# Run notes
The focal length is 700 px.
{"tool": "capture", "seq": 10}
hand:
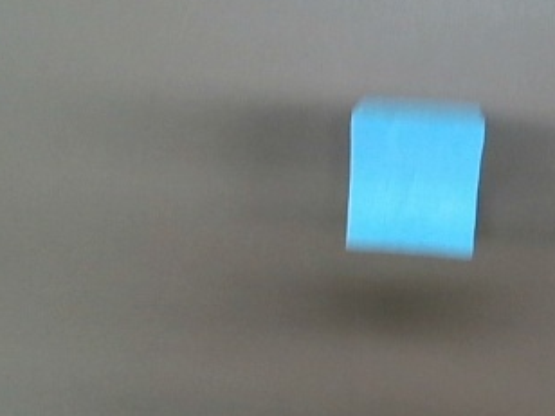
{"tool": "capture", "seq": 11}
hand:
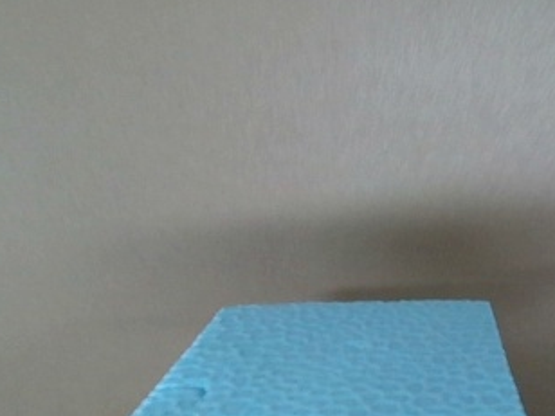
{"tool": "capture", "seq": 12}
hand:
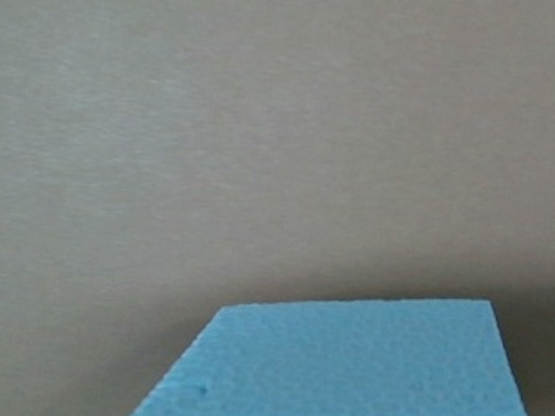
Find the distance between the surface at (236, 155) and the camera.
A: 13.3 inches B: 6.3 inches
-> B
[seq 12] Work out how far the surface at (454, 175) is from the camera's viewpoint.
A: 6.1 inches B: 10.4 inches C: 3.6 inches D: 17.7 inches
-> A
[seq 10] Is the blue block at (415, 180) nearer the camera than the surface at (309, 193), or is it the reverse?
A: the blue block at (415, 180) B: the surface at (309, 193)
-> A
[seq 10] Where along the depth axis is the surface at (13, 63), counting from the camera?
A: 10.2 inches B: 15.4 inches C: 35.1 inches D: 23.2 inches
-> B
